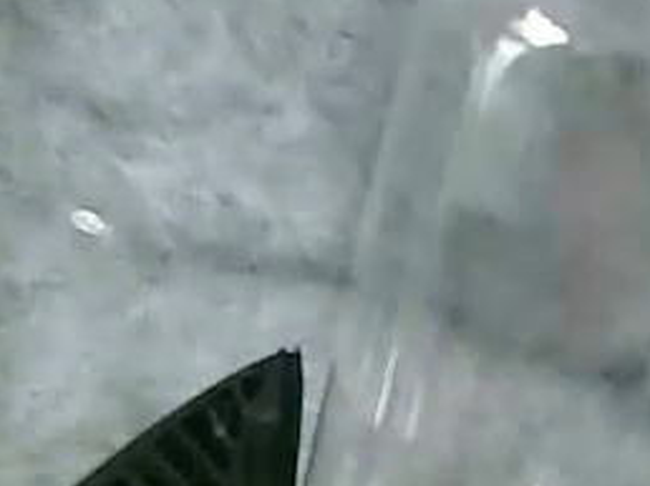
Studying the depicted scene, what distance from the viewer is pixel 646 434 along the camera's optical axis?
5.30 inches

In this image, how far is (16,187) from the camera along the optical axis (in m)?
0.139

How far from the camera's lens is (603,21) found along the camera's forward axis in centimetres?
12.1

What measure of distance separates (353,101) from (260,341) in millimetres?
31

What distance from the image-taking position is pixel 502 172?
12.9cm

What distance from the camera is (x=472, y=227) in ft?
0.431

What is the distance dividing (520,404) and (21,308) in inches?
2.44

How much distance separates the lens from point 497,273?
133mm

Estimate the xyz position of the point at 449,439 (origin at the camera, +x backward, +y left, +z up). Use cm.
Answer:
(-14.0, -1.5, -2.4)

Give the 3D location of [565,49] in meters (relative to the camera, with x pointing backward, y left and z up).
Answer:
(-0.123, -0.026, 0.021)

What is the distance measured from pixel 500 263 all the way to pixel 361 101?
0.082 ft

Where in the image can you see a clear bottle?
[626,159]

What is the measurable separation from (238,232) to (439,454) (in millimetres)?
37

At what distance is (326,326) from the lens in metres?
0.137

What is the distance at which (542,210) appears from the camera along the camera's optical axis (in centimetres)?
12.9
